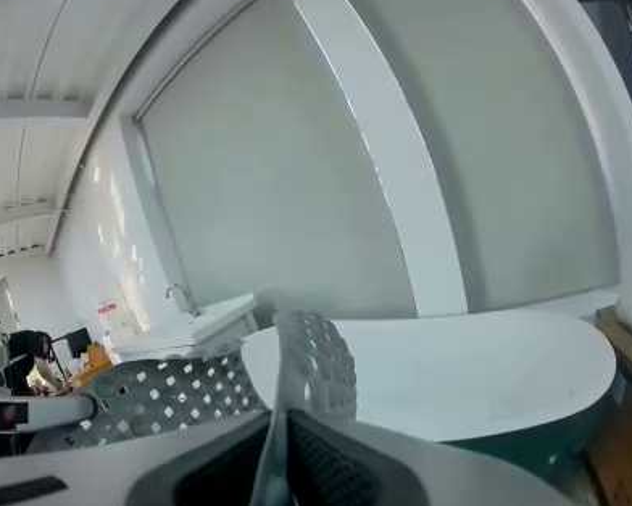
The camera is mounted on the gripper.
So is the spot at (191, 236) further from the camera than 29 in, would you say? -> yep
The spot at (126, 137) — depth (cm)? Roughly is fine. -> 158 cm
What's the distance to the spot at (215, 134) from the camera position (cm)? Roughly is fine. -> 141 cm
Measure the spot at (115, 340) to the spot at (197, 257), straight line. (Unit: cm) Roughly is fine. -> 133 cm
